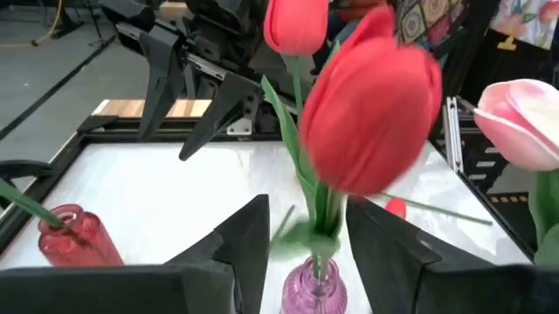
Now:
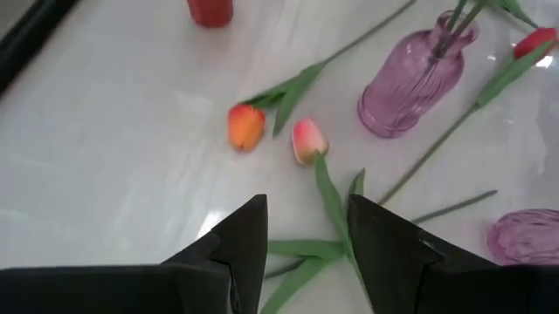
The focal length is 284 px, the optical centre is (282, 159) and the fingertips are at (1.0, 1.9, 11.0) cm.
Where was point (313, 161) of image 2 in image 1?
out of view
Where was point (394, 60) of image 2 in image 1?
[287, 301]
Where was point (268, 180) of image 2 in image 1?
out of view
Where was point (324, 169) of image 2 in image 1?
out of view
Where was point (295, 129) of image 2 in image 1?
out of view
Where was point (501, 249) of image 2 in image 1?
out of view
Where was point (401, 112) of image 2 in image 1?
out of view
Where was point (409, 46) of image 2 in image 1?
[294, 286]
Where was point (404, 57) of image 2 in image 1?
[294, 296]
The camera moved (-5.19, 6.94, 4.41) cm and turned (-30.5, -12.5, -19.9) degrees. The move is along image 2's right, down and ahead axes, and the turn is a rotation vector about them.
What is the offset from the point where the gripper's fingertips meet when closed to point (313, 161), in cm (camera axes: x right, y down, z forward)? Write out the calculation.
Match in image 1: out of view, so can't triangulate
Depth by eye ≈ 26.6 cm
Right of the camera = (x - centre x) × depth / focal length = (313 - 282) × 26.6 / 284 = 2.9 cm
Down from the camera = (y - centre y) × depth / focal length = (161 - 159) × 26.6 / 284 = 0.2 cm
Offset = (right, down, depth) - fingertips = (2.9, 0.2, 26.6) - (1.0, 1.9, 11.0) = (1.9, -1.7, 15.6) cm
Between the fingers? no
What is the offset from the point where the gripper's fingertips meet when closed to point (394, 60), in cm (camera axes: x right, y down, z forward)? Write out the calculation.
Match in image 1: (287, 301)
Lens distortion: small
With the camera's turn undone = (287, 301) rotated by (30.5, 12.5, 19.9) degrees = (327, 147)
Parallax in y = 147 - 60 = 87 px
Pixels from centre = 147 - 159 = -12 px
Depth = (focal length × move down - pixels from centre × move ahead) / parallax = (284 × 6.94 - (-12) × 4.41) / 87 = (1970.96 - (-52.92)) / 87 = 2023.88 / 87 = 23.3 cm
Right of the camera = (x - centre x) × depth / focal length = (394 - 282) × 23.3 / 284 = 9.2 cm
Down from the camera = (y - centre y) × depth / focal length = (60 - 159) × 23.3 / 284 = -8.1 cm
Offset = (right, down, depth) - fingertips = (9.2, -8.1, 23.3) - (1.0, 1.9, 11.0) = (8.2, -10.0, 12.3) cm
Between the fingers? no
